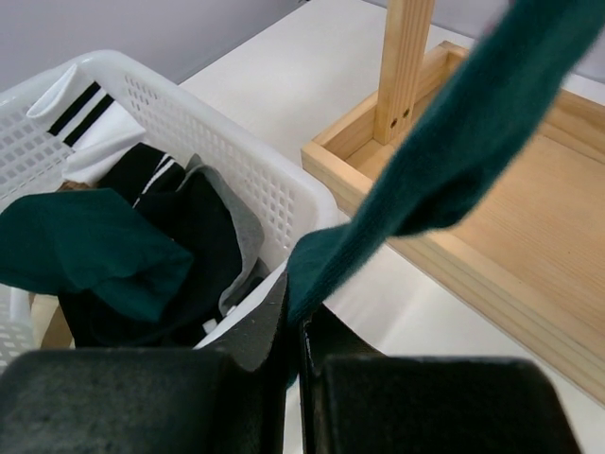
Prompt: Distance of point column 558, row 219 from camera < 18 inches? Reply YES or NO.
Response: YES

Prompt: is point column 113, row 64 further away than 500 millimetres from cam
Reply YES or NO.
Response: NO

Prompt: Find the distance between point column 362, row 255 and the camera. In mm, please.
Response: 84 millimetres

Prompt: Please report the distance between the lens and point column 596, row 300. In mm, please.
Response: 299 millimetres

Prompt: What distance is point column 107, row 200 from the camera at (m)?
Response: 0.275 metres

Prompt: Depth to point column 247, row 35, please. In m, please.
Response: 0.649 metres

